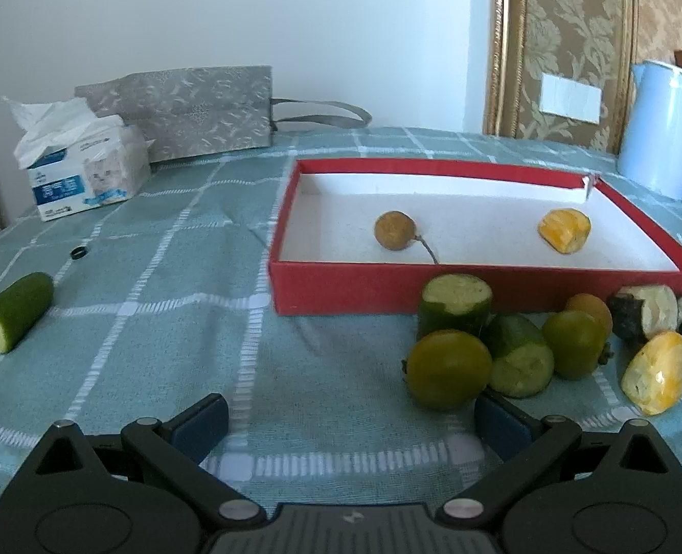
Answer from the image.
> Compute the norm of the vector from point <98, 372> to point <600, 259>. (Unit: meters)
They're about 0.358 m apart.
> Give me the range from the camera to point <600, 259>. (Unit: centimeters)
I'd say 26.1 cm.
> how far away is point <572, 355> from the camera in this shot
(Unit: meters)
It's about 0.151 m away.
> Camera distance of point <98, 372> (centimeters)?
Its depth is about 16.8 cm.
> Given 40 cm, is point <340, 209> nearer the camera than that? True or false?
True.
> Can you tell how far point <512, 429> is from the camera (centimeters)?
I'd say 10.2 cm.
